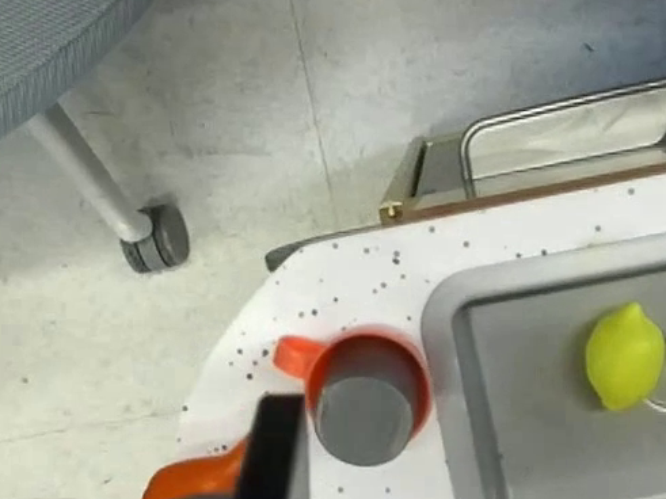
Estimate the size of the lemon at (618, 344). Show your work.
True size ≈ 4.9 cm
Edges: (604, 315), (645, 397)
Apparent size = √((645 - 604)² + (397 - 315)²) = 92 px
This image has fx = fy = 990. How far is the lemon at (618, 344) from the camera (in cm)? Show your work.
Distance = focal length × true size / apparent size = 990 × 4.9 / 92 = 52.7 cm
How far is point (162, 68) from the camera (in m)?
1.006
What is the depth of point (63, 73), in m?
0.575
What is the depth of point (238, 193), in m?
1.028
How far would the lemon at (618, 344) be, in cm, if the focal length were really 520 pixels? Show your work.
Distance = focal length × true size / apparent size = 520 × 4.9 / 92 = 27.7 cm
